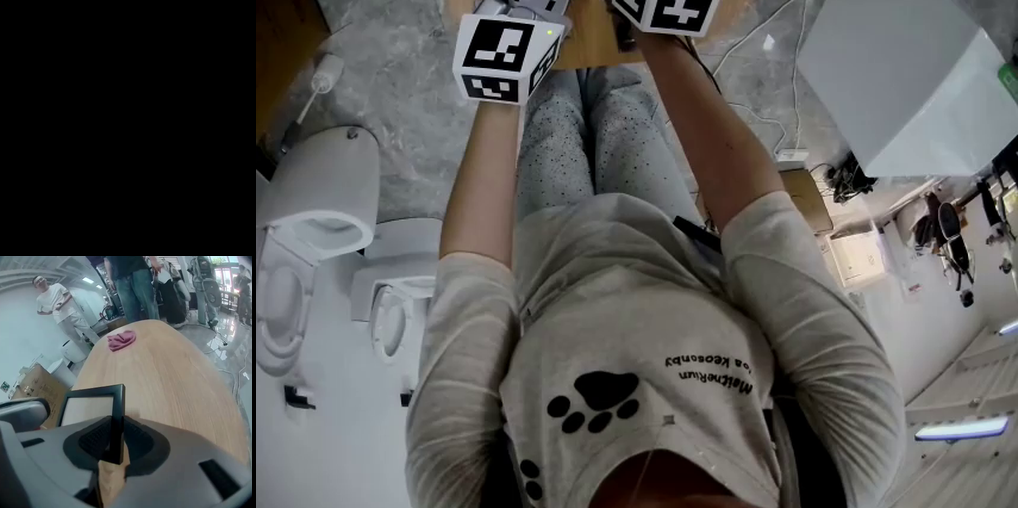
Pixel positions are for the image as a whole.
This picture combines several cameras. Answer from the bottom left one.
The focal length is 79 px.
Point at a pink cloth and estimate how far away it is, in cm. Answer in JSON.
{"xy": [121, 340], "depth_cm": 35.3}
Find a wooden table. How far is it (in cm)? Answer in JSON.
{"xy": [175, 376], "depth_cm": 16.3}
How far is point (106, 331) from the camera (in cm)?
197.3
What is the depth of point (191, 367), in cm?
15.5
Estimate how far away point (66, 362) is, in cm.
167.1
